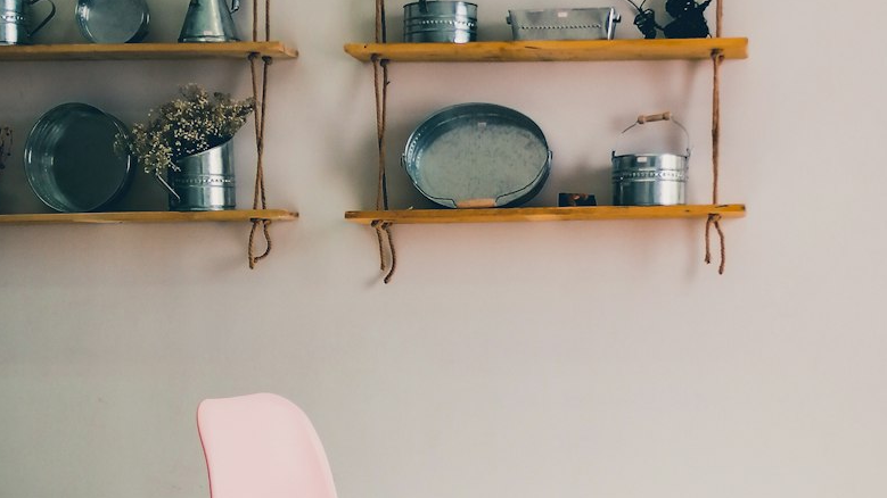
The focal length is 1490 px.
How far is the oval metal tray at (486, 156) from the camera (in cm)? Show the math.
Edge pixels: (402, 155), (552, 155)
Actual size ≈ 38.3 cm
Size in the image = 552 - 402 = 150 px
Depth = focal length × actual size / size in the image = 1490 × 38.3 / 150 = 380.4 cm
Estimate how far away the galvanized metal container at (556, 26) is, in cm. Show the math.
Edge pixels: (507, 24), (620, 21)
Actual size ≈ 27.6 cm
Size in the image = √((620 - 507)² + (24 - 21)²) = 113 px
Depth = focal length × actual size / size in the image = 1490 × 27.6 / 113 = 363.9 cm
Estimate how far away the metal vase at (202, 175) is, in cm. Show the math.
Edge pixels: (227, 141), (227, 211)
Actual size ≈ 17.8 cm
Size in the image = 211 - 141 = 70 px
Depth = focal length × actual size / size in the image = 1490 × 17.8 / 70 = 378.9 cm
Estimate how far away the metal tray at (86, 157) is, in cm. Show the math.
Edge pixels: (23, 161), (135, 161)
Actual size ≈ 30.0 cm
Size in the image = 135 - 23 = 112 px
Depth = focal length × actual size / size in the image = 1490 × 30.0 / 112 = 399.1 cm
